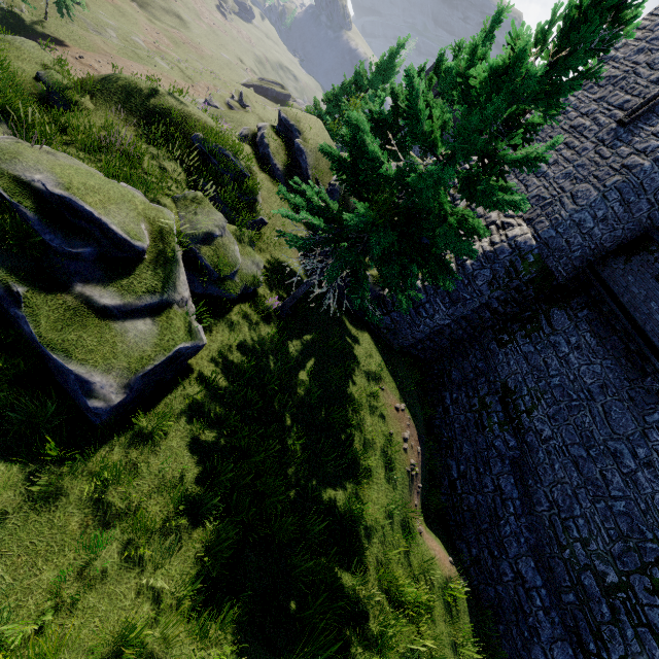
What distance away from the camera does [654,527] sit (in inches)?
424

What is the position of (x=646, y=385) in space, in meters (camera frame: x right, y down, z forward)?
(11.85, 2.10, 12.34)

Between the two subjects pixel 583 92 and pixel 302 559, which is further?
pixel 583 92

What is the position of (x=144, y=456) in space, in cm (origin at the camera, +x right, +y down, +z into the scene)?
(-416, 286, 742)

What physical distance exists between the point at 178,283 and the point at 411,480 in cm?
1063

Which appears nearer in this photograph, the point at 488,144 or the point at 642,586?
the point at 488,144

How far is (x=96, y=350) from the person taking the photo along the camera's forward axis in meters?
6.92

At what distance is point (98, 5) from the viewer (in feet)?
158

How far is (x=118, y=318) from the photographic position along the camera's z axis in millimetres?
7535

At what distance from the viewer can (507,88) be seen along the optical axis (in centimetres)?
646

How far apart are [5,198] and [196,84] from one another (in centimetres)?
5375

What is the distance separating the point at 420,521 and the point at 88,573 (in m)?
10.8

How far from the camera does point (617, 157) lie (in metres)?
13.4

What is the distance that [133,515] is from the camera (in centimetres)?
665

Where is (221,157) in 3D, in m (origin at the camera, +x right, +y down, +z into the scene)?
(-4.64, -7.43, 14.20)

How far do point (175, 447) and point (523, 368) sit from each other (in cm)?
1542

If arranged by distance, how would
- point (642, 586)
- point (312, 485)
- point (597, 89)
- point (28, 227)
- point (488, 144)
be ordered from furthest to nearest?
point (597, 89) → point (642, 586) → point (312, 485) → point (488, 144) → point (28, 227)

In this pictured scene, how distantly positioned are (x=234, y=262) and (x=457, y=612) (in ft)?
45.9

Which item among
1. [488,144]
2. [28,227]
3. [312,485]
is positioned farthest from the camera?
[312,485]

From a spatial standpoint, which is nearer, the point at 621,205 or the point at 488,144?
the point at 488,144

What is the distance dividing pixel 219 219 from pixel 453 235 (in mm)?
7796

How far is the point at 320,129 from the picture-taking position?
2264 centimetres

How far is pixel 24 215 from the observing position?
6.75 meters
